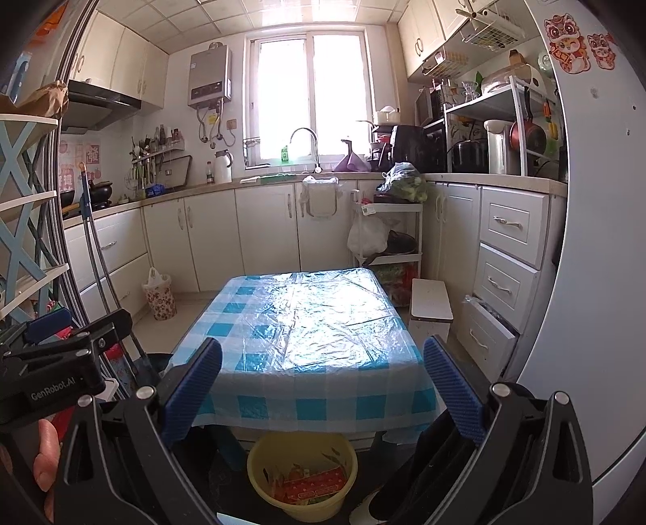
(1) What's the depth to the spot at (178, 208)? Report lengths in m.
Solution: About 1.364 m.
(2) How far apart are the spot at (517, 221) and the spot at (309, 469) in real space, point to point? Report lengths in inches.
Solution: About 36.1 in, straight-line.
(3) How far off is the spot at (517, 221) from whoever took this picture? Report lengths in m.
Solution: Somewhere near 0.576 m.
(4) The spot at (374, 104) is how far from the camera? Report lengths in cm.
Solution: Around 161.0 cm.
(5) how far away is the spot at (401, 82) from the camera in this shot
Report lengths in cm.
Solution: About 148.6 cm from the camera.
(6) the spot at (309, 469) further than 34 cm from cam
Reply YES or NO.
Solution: YES.
